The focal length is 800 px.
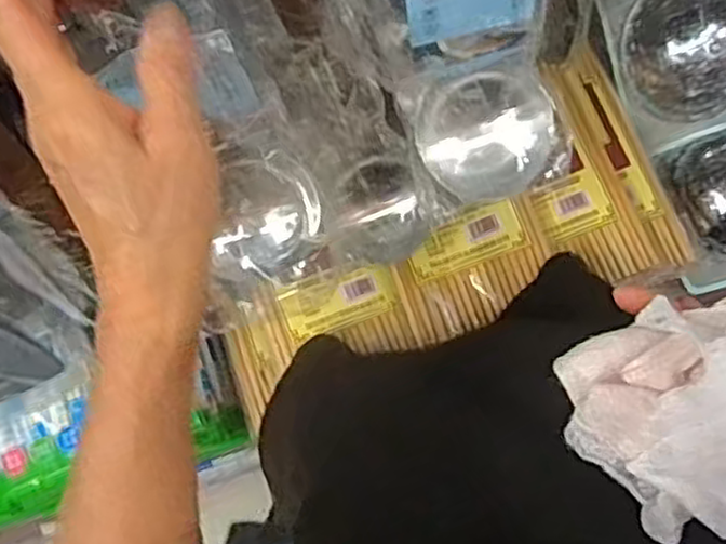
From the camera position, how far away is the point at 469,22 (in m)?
0.460

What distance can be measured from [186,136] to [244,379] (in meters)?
0.442

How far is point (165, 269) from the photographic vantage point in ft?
1.026

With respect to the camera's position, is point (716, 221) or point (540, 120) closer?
point (540, 120)

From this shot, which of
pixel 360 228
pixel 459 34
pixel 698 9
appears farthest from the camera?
pixel 698 9

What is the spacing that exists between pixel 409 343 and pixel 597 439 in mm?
295

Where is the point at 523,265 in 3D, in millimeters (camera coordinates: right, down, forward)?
(136, -5, 659)

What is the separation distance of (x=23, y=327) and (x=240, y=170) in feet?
0.551

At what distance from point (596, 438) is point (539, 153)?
22.4 centimetres

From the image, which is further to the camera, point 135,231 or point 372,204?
point 372,204

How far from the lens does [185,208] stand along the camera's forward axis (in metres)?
0.313

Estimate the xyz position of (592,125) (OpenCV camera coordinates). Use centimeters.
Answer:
(21.7, -13.7, 73.2)

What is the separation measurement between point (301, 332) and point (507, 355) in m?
0.199

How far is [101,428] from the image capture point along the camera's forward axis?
31.7 centimetres

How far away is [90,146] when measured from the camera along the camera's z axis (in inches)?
11.95

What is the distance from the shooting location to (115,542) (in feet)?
1.033

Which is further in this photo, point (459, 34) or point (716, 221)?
point (716, 221)

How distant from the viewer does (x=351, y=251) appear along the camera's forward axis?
2.040 ft

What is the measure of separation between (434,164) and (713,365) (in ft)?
0.839

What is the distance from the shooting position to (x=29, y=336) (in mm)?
531

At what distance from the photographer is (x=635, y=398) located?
389mm

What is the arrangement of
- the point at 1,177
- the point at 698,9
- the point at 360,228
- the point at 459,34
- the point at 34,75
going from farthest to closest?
the point at 698,9, the point at 360,228, the point at 459,34, the point at 1,177, the point at 34,75

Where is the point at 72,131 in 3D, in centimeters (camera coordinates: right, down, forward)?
(-10.4, -5.1, 30.3)
